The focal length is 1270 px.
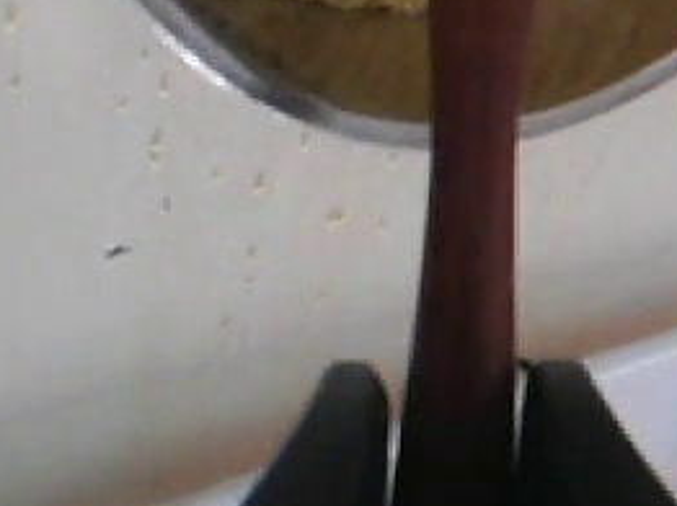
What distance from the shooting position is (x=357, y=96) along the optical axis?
0.427ft

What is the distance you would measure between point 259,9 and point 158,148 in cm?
7.7

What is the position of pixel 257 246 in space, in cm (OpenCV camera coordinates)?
(-1.5, -0.1, 23.4)

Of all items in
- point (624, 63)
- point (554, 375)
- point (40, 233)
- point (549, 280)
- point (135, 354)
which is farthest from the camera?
point (549, 280)

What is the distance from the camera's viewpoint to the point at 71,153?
0.643ft

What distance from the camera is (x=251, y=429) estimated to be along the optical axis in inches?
10.49

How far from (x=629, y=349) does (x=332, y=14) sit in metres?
0.22

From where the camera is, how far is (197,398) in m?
0.25

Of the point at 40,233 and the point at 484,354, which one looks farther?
the point at 40,233

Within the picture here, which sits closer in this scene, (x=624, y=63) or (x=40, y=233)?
(x=624, y=63)

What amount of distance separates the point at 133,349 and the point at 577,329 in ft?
0.45

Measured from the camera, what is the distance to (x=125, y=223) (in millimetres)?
212

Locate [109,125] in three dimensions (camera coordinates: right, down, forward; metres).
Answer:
(-0.035, -0.020, 0.197)

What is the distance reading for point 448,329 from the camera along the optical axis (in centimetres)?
10.3

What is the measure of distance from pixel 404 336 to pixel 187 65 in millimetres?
102

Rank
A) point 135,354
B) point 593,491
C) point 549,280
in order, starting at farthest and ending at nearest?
point 549,280, point 135,354, point 593,491

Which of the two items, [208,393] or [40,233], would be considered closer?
[40,233]

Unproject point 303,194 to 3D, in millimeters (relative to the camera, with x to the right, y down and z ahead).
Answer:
(-6, -11, 233)

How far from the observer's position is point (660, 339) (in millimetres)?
346

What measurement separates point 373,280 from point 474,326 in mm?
158

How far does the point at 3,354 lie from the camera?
0.21 m

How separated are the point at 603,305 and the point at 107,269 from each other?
155mm

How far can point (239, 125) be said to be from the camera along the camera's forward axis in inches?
8.37
